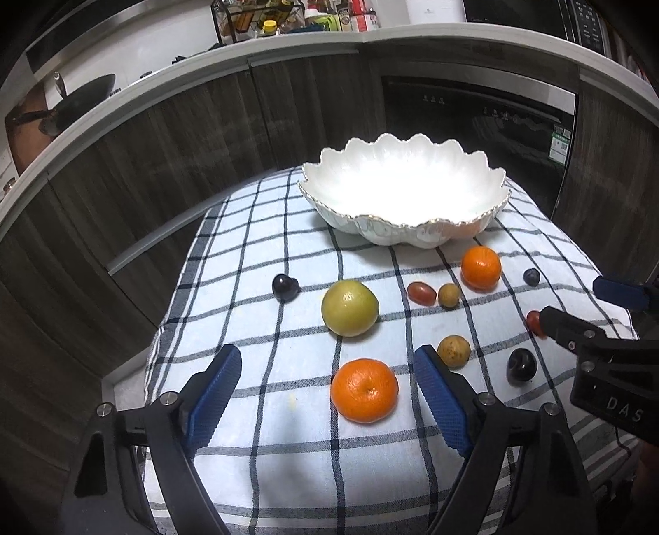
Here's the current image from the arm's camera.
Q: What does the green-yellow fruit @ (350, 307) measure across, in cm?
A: around 4.7 centimeters
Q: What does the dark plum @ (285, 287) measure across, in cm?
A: around 3.0 centimeters
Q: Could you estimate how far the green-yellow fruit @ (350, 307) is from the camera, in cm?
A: around 19.6 centimeters
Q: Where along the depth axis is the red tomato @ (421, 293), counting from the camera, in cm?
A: around 22.6 centimeters
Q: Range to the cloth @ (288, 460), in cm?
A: around 15.1 centimeters
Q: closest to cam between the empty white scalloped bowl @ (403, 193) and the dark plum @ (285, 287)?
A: the dark plum
